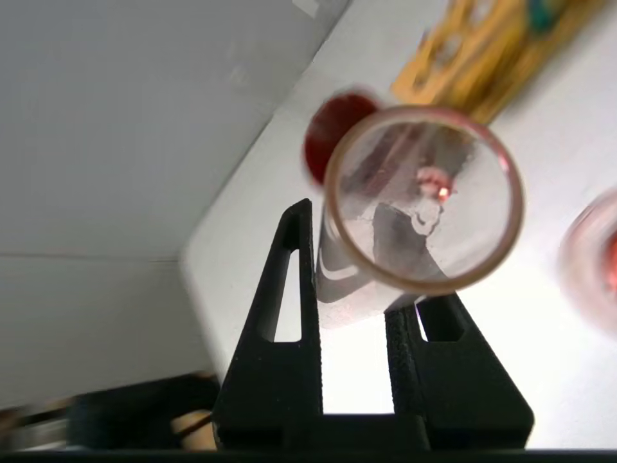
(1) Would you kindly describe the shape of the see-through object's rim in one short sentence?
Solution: The rim is round.
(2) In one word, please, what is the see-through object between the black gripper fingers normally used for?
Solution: Drinking
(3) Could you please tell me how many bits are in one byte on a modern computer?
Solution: Eight bits
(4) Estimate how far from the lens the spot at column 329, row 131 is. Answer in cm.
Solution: 33.7 centimeters
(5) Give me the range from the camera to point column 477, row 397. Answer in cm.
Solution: 7.0 centimeters
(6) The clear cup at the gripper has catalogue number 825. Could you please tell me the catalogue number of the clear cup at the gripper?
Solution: Catalogue number 825
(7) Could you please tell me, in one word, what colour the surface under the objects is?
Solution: White
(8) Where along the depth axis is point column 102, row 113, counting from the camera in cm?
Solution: 41.8 centimeters
